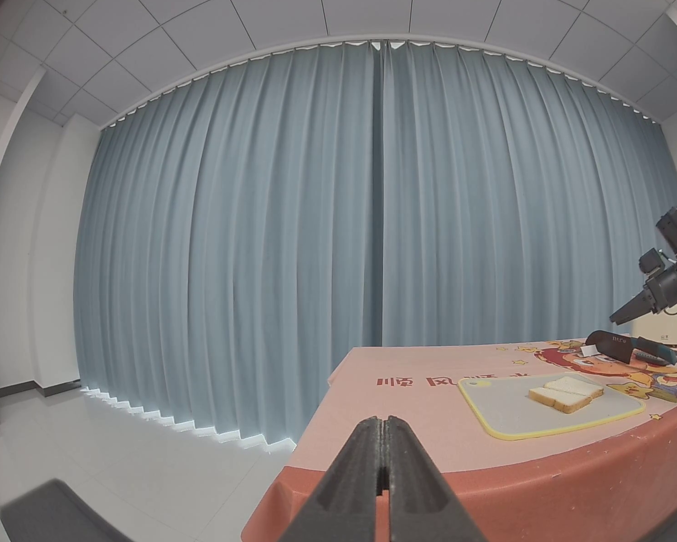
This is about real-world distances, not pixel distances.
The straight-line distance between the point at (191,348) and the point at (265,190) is 43.4 in.
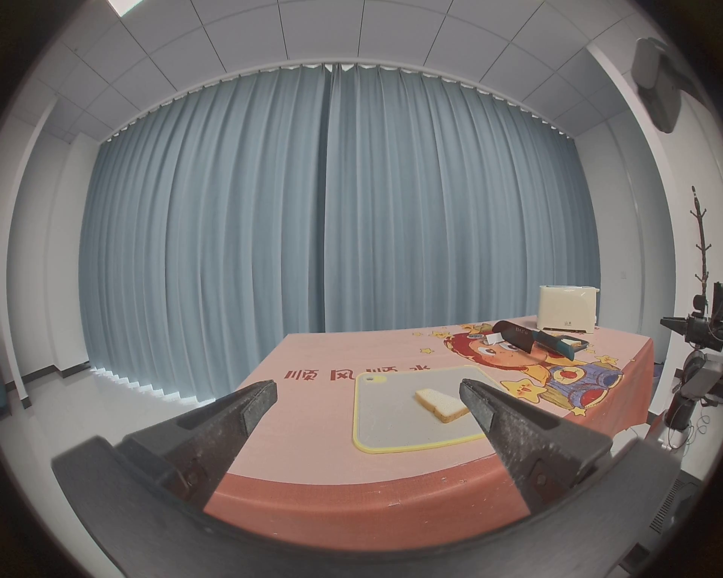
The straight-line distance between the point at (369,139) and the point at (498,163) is 43.4 in.
